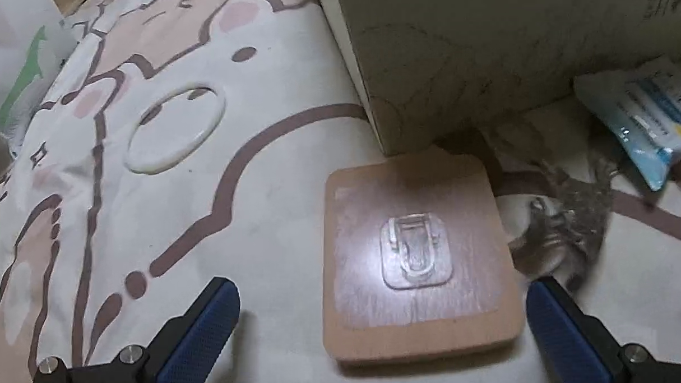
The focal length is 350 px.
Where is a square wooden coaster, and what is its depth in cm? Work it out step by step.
Pixel: (418, 269)
Endpoints: (324, 269), (506, 243)
Span in the image = √((506 - 324)² + (269 - 243)²) = 184 px
Real span ≈ 6.2 cm
Distance from the camera = focal length × real span / span in the image = 350 × 6.2 / 184 = 11.8 cm
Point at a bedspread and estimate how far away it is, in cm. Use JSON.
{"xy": [257, 49], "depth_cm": 23.3}
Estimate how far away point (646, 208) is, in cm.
11.3
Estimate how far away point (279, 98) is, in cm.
19.3
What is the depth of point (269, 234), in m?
0.14
